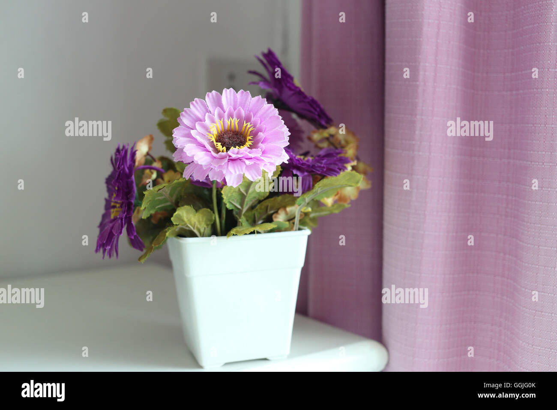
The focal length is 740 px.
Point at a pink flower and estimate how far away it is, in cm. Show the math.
Position in the image: (230, 137)
Endpoints: (172, 140), (289, 134)
Apparent size = √((289 − 172)² + (140 − 134)²) = 117 px
Physical size ≈ 7.4 cm
Distance from the camera = focal length × physical size / apparent size = 740 × 7.4 / 117 = 46.8 cm
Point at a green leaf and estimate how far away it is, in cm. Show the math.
Position in the image: (327, 191)
Endpoints: (295, 213), (357, 172)
Apparent size = √((357 − 295)² + (213 − 172)²) = 74 px
Physical size ≈ 5.1 cm
Distance from the camera = focal length × physical size / apparent size = 740 × 5.1 / 74 = 51.0 cm
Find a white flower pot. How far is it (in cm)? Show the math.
Position in the image: (238, 294)
Endpoints: (200, 364), (273, 233)
Apparent size = √((273 − 200)² + (364 − 233)²) = 150 px
Physical size ≈ 10.6 cm
Distance from the camera = focal length × physical size / apparent size = 740 × 10.6 / 150 = 52.3 cm
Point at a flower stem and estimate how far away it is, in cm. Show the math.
Position in the image: (215, 209)
Endpoints: (213, 181), (218, 236)
Apparent size = √((218 − 213)² + (236 − 181)²) = 55 px
Physical size ≈ 3.8 cm
Distance from the camera = focal length × physical size / apparent size = 740 × 3.8 / 55 = 51.1 cm
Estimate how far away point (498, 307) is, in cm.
54.1
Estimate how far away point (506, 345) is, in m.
0.532
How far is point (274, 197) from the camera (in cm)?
52.8
